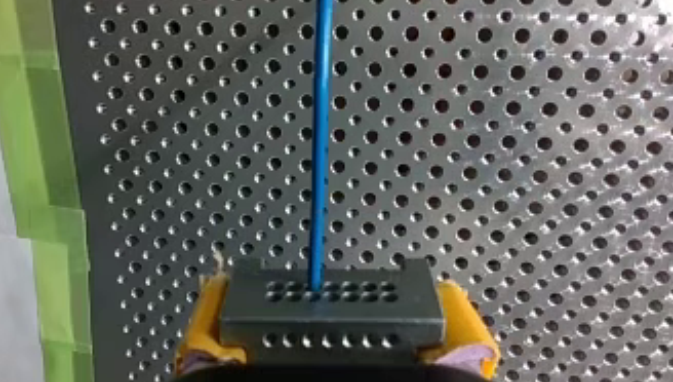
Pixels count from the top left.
farthest of the point at [33, 360] and the point at [72, 116] = point at [33, 360]
depth at the perforated steel bench at [550, 153] (inches) = 14
distance camera to the point at [632, 70] (inches) = 14
camera-to-point at [382, 265] distance (inches) = 16
the point at [236, 9] z-depth (inches) = 14
